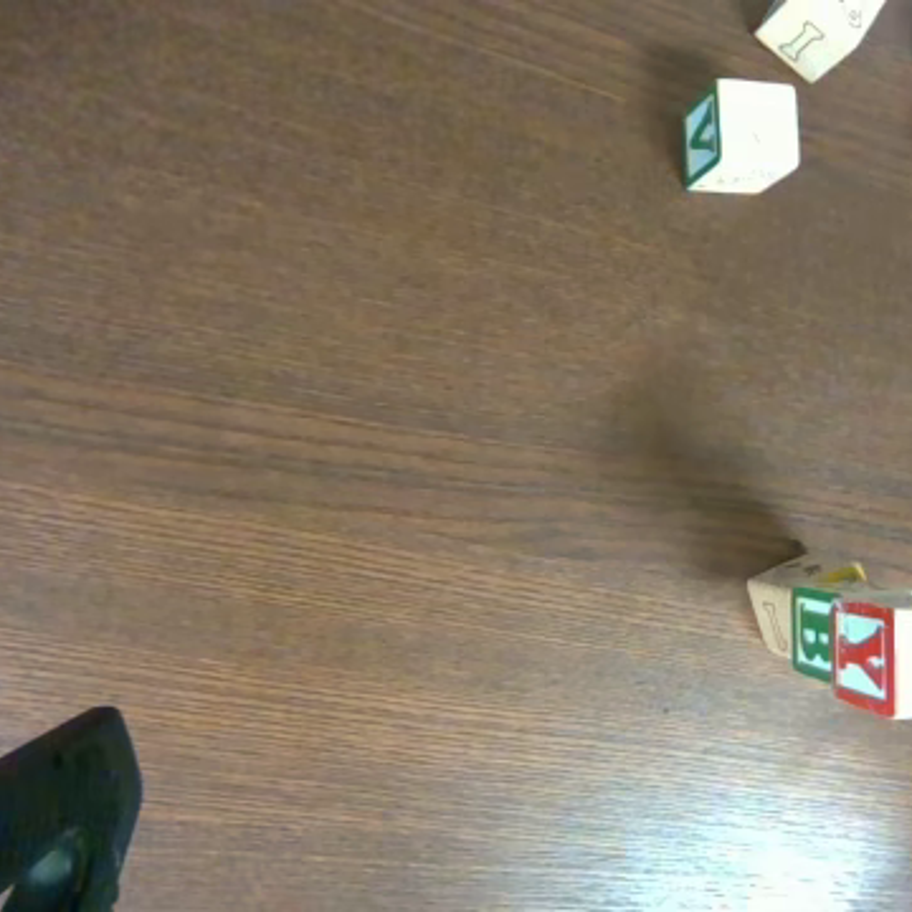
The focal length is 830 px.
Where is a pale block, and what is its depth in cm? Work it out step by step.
Location: (743, 115)
Opposite edges: (685, 135), (796, 135)
Span in pixels = 796 - 685 = 111 px
Actual span ≈ 3.9 cm
Depth = focal length * actual span / span in pixels = 830 * 3.9 / 111 = 29.2 cm
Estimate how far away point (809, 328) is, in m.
0.33
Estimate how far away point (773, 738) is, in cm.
31.3
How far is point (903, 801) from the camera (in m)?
0.33
